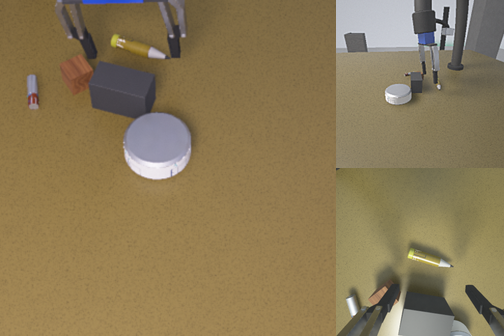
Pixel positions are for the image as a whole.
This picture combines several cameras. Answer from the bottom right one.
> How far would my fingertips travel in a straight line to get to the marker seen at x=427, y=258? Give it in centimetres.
about 4.8 centimetres
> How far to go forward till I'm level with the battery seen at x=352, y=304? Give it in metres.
about 0.007 metres
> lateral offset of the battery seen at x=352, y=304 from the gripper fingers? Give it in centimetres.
left by 13.6 centimetres
